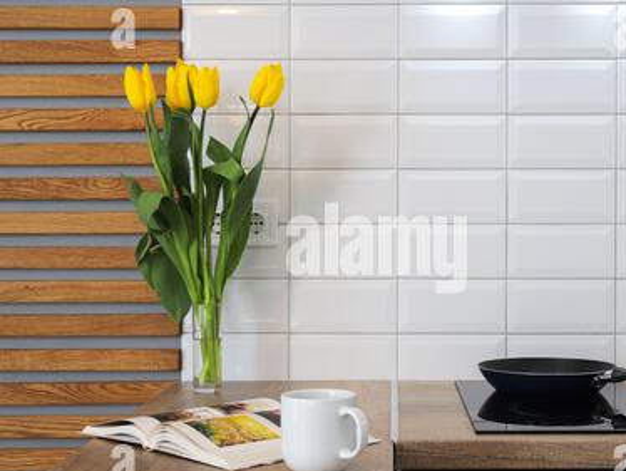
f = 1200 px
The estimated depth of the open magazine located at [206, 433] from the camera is 1.83 m.
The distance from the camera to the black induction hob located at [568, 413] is 2.05 m.
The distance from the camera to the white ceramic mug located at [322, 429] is 1.66 m.
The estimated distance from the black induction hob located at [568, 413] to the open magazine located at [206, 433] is 0.63 m.
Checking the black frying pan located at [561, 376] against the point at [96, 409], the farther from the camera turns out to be the point at [96, 409].
